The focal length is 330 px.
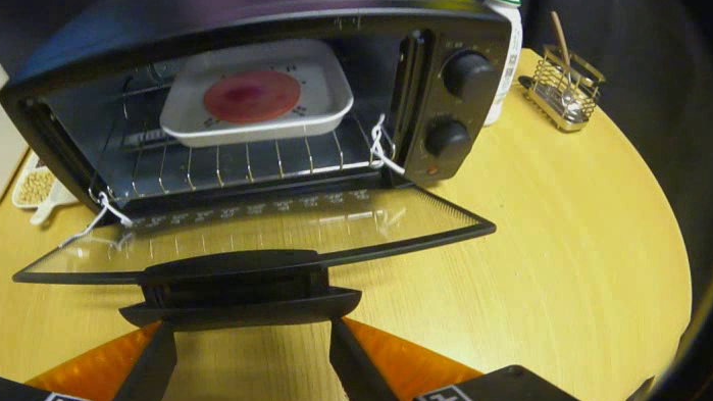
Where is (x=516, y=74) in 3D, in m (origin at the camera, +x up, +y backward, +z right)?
(0.238, -0.503, 0.301)

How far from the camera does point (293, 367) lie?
0.728ft

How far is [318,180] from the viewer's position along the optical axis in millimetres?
276

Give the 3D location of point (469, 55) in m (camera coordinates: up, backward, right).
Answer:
(0.107, -0.198, 0.084)

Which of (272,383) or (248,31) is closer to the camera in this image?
(248,31)

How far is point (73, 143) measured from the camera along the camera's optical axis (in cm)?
16.8

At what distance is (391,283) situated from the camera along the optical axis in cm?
27.6

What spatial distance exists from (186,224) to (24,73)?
7.62 inches

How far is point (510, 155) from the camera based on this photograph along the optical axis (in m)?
0.38

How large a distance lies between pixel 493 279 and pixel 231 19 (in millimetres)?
301

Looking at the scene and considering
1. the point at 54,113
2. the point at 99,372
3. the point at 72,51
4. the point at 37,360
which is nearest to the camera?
the point at 99,372

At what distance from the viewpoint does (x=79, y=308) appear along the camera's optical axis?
0.673ft

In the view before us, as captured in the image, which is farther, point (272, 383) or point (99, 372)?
point (272, 383)

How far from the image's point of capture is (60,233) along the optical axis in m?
0.24

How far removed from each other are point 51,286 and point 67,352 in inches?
3.22

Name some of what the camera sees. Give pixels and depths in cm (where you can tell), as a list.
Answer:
- round wooden table (562, 238)
- stick (559, 35)
- white bottle (507, 49): 19.7 cm
- white tray (256, 97)
- black toaster oven (296, 31): 14.9 cm

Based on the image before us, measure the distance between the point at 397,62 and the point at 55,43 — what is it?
24.3cm

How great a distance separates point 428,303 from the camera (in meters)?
0.27
